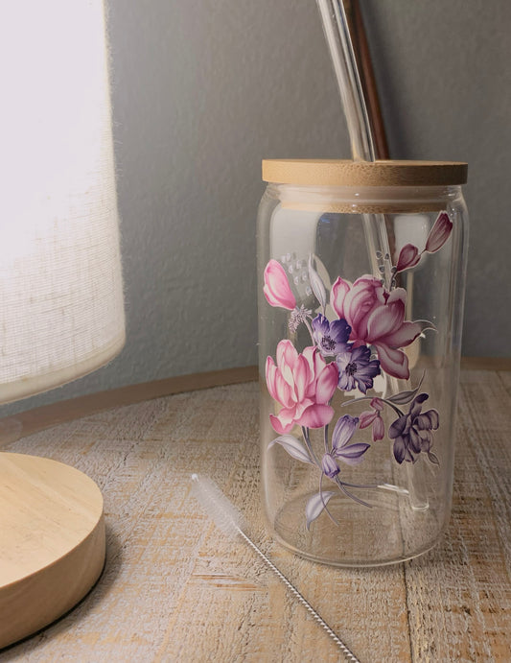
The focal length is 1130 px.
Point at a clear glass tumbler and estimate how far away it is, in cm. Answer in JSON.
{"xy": [359, 353], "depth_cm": 38.4}
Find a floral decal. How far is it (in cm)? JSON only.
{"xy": [350, 370], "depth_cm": 38.6}
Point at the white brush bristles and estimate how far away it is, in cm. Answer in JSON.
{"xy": [217, 506], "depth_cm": 43.6}
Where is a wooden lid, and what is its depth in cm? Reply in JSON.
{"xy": [362, 173], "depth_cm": 37.2}
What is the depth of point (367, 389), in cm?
38.5
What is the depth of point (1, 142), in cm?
35.1
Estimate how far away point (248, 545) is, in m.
0.407
